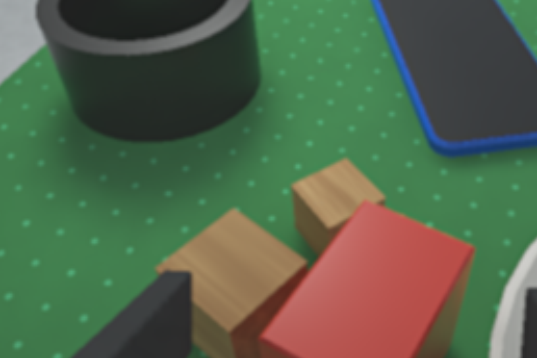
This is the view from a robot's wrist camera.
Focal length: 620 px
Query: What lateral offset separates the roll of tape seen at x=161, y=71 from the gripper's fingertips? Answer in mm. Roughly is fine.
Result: 82mm to the left.
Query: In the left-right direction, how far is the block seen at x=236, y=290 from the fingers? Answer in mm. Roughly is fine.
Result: 36mm to the left.
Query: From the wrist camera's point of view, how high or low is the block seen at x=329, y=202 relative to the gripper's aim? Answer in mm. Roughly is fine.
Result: 19mm up.
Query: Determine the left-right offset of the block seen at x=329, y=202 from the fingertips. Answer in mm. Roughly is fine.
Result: 11mm to the left.
